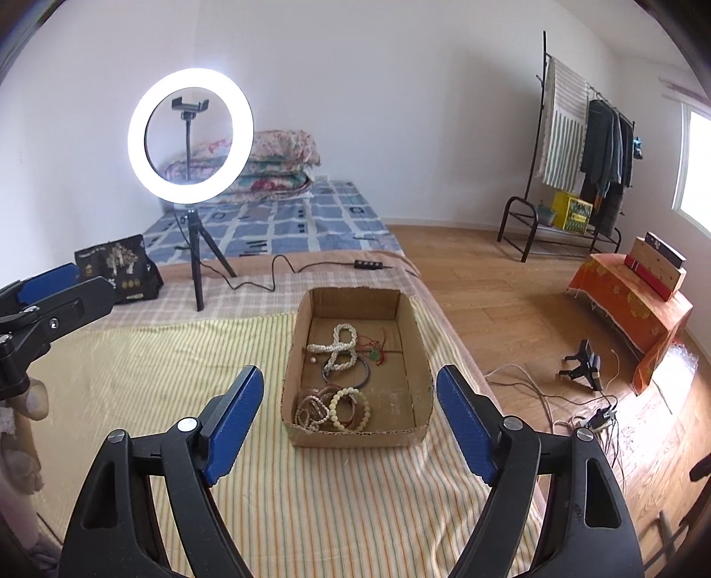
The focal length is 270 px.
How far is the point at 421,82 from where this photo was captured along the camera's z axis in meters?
1.28

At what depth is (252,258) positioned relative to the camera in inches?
26.29

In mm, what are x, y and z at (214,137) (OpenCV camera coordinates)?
(-808, -946, 1294)

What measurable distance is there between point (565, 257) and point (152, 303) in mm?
2512

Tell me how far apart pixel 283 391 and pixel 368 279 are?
14.52 inches

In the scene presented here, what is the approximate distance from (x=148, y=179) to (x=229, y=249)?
38.3cm

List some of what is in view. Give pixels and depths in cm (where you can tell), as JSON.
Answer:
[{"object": "pearl necklace", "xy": [340, 348]}, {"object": "cream bead bracelet", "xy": [350, 409]}, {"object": "striped bedcover", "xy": [147, 387], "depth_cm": 32.4}]

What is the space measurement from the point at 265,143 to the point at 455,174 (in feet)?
4.26

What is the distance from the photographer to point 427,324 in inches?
18.89

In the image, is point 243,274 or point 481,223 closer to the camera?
point 243,274

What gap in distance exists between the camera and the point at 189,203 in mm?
434

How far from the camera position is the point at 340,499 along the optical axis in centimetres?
23.9

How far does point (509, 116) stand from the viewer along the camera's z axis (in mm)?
1417

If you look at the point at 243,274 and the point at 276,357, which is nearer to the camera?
the point at 276,357

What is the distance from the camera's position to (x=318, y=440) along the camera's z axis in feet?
0.89

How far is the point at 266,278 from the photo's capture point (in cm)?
59.3

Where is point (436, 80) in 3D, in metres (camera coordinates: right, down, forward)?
(0.549, -1.365, 1.272)

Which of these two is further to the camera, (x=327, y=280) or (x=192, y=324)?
(x=327, y=280)
